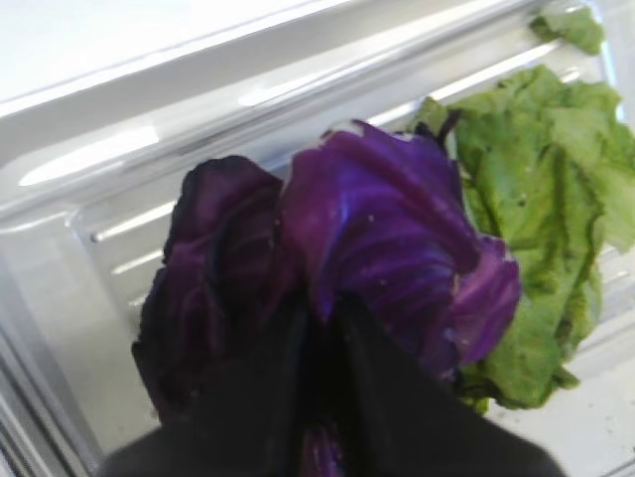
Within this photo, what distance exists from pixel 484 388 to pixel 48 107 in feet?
0.52

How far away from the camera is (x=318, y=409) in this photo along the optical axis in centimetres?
10.5

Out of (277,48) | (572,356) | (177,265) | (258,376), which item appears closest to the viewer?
(258,376)

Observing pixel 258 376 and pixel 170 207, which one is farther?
pixel 170 207

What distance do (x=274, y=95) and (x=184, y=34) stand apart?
0.03 meters

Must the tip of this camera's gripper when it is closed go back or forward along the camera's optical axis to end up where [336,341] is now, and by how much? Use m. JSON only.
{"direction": "back", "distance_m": 0.021}

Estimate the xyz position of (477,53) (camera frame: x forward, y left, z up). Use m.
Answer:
(0.155, -0.051, 0.052)

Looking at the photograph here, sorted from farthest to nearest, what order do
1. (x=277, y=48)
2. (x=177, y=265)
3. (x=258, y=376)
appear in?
(x=277, y=48) > (x=177, y=265) > (x=258, y=376)

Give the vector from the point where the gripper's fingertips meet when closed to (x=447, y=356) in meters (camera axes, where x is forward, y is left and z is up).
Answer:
(0.007, -0.033, -0.009)

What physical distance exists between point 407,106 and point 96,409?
138 mm

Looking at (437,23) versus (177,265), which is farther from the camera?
(437,23)

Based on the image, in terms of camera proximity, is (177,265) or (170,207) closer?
(177,265)

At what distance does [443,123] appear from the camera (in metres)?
0.15

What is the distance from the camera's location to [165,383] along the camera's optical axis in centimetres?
12.9

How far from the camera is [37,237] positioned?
144 millimetres

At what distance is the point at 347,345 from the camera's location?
0.299 ft

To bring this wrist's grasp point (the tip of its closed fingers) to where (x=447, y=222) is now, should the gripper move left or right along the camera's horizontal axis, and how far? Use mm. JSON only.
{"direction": "right", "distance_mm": 31}

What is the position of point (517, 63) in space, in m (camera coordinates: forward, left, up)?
(0.158, -0.064, 0.049)

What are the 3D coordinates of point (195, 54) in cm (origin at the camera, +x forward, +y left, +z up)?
(14.3, 3.6, 4.7)

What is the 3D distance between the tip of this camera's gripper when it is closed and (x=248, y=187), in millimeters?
40

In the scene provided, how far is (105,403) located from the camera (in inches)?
6.14

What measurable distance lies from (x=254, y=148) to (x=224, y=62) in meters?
0.03

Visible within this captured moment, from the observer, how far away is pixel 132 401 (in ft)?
0.52

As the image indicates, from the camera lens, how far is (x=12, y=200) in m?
0.14

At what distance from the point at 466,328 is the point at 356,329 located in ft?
0.17

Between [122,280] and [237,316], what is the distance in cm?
5.4

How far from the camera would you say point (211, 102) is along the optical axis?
14.6 cm
